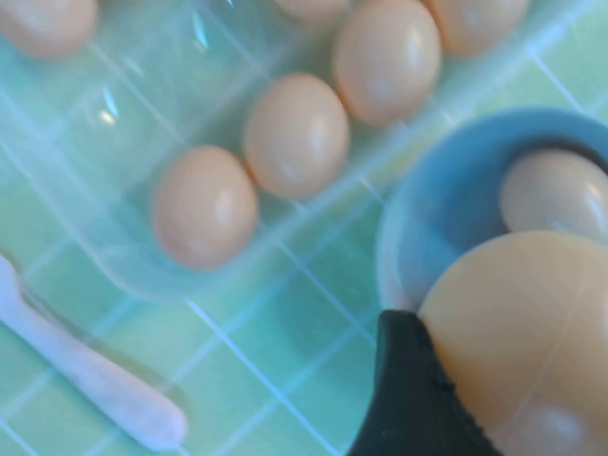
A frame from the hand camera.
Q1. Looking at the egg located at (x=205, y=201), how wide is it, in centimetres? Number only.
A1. 4.4

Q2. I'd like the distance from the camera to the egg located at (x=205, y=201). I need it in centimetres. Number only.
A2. 22.3

